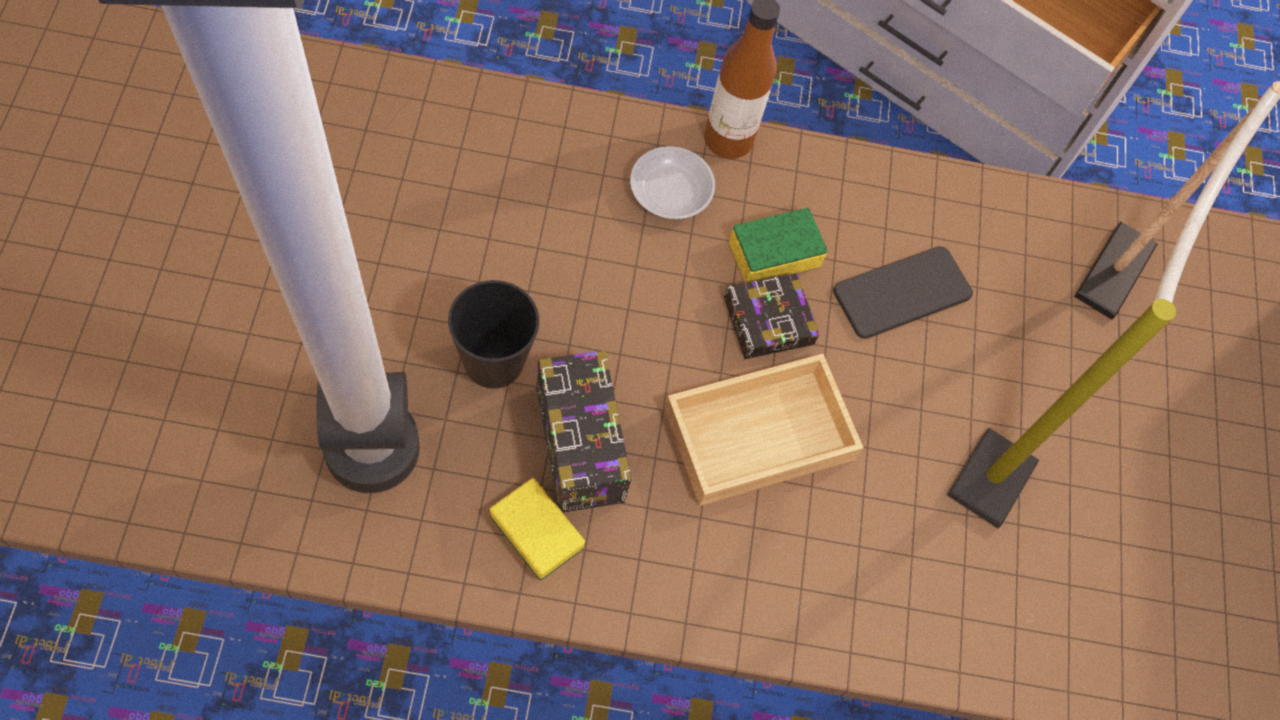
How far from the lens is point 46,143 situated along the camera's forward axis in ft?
4.73

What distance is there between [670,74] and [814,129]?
12.45 inches

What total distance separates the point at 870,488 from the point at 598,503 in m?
0.29

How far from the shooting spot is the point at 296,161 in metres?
0.70

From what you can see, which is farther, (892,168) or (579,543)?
(892,168)

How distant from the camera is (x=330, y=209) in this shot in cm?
78.0

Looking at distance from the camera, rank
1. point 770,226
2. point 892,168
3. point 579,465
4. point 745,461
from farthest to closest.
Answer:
1. point 892,168
2. point 770,226
3. point 745,461
4. point 579,465

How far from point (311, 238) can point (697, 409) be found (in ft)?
2.17

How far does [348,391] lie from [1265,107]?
87.3cm

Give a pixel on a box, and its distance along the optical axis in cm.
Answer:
(582, 431), 128.2 cm

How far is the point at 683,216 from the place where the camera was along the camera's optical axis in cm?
146.4

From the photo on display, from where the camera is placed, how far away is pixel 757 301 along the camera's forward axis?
4.655 ft

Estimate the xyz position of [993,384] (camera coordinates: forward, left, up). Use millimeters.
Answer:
(1436, -392, -27)

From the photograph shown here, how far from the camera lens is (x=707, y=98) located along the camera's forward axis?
2645mm

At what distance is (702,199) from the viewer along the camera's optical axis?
1.49 metres

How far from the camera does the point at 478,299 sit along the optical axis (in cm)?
133.2

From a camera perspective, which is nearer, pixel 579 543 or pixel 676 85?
pixel 579 543

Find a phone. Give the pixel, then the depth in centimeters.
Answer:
(902, 292), 146.5 centimeters

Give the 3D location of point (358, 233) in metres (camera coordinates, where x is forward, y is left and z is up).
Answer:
(1.434, 0.312, 0.140)
